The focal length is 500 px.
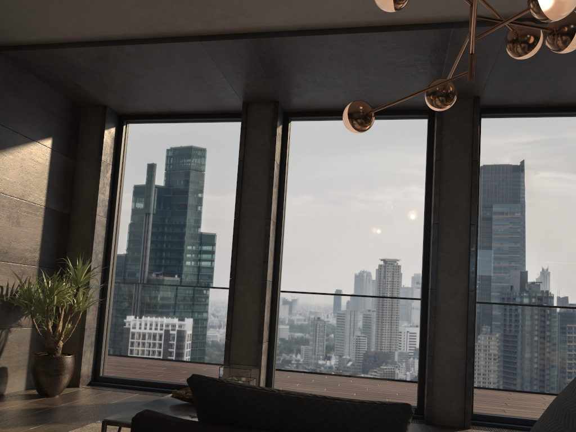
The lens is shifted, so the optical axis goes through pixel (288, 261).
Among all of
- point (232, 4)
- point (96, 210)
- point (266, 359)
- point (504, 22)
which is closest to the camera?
point (504, 22)

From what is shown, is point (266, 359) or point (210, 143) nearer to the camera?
point (266, 359)

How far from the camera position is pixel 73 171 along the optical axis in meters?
5.40

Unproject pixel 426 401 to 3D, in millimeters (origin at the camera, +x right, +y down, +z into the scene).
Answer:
(1234, 1244, 4419)

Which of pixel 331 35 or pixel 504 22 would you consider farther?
pixel 331 35

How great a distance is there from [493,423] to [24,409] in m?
4.02

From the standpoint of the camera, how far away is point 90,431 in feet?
11.2

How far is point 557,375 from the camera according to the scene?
450cm

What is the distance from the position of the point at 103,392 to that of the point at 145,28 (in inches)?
133

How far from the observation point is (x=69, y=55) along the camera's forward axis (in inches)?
170

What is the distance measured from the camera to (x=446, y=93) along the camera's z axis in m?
2.96

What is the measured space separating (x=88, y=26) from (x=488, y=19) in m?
3.05

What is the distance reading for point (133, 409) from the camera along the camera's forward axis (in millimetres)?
2840

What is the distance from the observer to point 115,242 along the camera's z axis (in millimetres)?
5526

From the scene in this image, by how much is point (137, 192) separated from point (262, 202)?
5.10 ft

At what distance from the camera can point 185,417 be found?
2.74m

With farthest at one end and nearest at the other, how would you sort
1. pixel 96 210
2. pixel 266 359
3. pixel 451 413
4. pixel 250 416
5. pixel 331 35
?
pixel 96 210 > pixel 266 359 > pixel 451 413 > pixel 331 35 > pixel 250 416

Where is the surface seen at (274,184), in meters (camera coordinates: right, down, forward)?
(-0.14, -0.76, 4.94)

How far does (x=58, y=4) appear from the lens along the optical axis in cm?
364

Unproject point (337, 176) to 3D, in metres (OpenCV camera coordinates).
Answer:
(0.51, -0.87, 5.10)

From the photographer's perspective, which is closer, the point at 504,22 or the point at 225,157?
the point at 504,22

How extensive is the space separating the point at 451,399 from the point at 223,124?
142 inches

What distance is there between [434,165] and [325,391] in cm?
241
